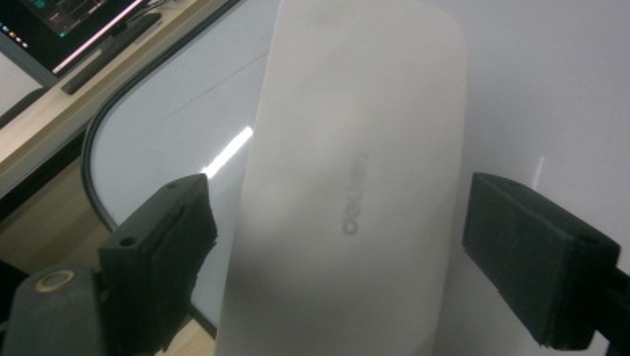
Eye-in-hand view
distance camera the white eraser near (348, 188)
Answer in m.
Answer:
0.093
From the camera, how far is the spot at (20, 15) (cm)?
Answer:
121.7
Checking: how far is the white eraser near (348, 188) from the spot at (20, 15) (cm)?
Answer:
165.6
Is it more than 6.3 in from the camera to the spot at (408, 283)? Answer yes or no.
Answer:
no
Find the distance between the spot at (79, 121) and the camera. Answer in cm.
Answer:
98.9
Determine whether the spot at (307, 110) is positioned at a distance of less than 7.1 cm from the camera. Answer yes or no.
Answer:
no
